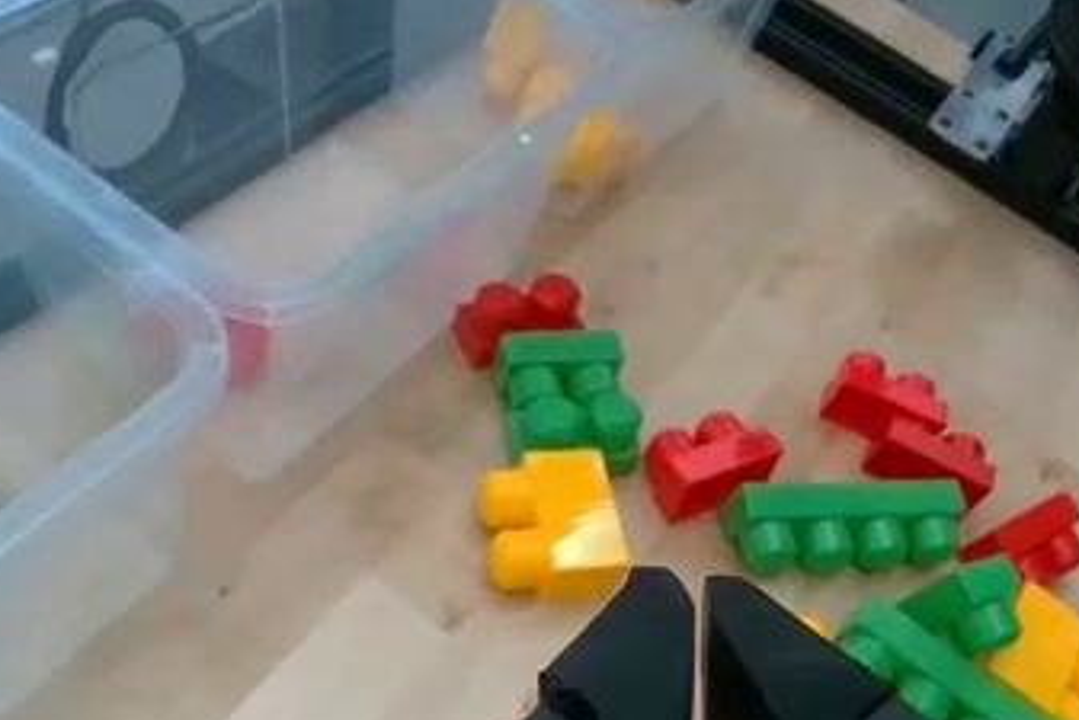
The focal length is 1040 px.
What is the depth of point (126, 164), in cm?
49.0
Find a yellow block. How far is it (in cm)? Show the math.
Location: (545, 497)
Endpoints: (540, 451), (565, 596)
Apparent span = √((565 - 540)² + (596 - 451)²) = 147 px
Physical span ≈ 6.9 cm
Depth = focal length × physical span / apparent span = 1040 × 6.9 / 147 = 48.8 cm
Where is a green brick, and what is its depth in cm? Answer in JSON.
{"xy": [965, 702], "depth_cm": 46.4}
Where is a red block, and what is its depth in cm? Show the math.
Location: (702, 462)
Endpoints: (652, 483), (775, 438)
Apparent span = √((775 - 652)² + (483 - 438)²) = 131 px
Physical span ≈ 6.7 cm
Depth = focal length × physical span / apparent span = 1040 × 6.7 / 131 = 53.2 cm
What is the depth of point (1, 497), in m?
0.439
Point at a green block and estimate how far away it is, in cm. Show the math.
Location: (872, 526)
Endpoints: (841, 485), (843, 569)
Apparent span = √((843 - 841)² + (569 - 485)²) = 84 px
Physical span ≈ 4.2 cm
Depth = focal length × physical span / apparent span = 1040 × 4.2 / 84 = 52.0 cm
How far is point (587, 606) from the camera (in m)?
0.480
